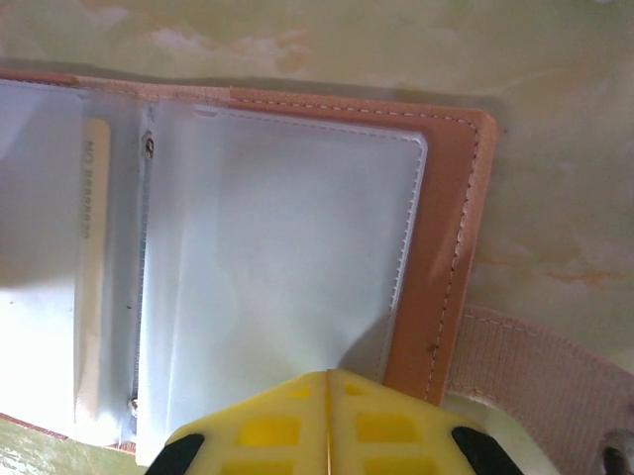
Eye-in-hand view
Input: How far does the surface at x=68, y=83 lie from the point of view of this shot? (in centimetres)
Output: Maybe 10.2cm.
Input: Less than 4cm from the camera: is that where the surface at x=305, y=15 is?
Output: no
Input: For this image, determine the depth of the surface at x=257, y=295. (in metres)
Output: Its depth is about 0.096m.
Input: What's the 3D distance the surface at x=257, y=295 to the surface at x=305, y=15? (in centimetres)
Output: About 6.7cm apart.
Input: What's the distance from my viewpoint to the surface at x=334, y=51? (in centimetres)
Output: Approximately 8.8cm.
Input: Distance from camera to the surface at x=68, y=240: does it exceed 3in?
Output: yes
